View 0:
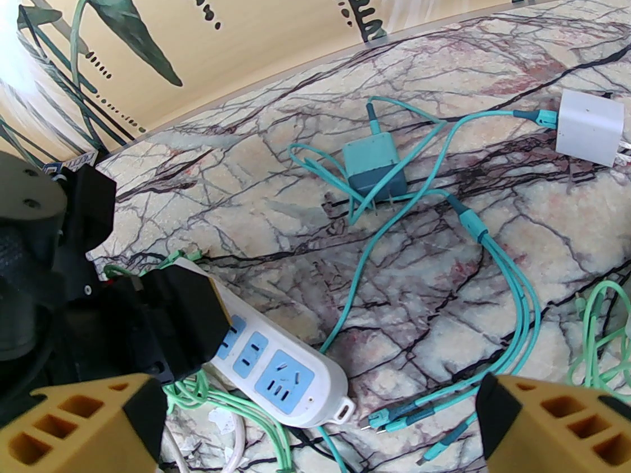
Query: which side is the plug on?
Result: Right.
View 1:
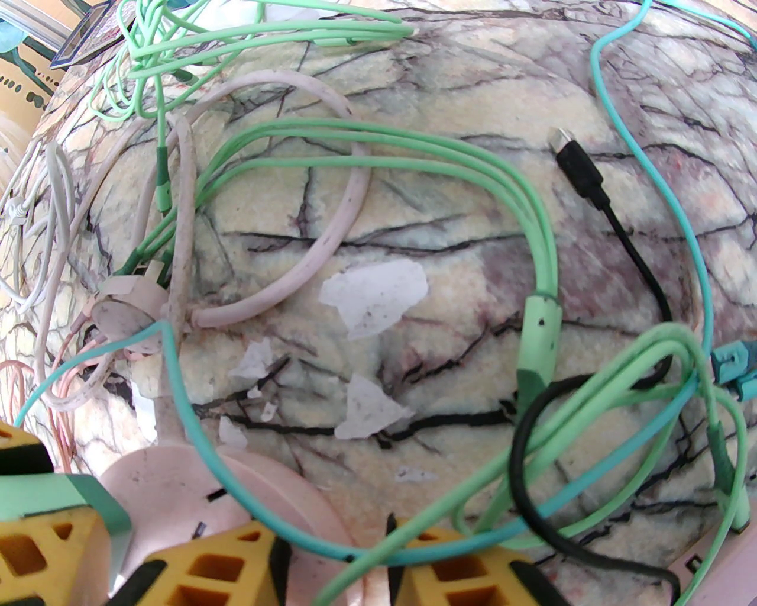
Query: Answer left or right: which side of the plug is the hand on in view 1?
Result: Left.
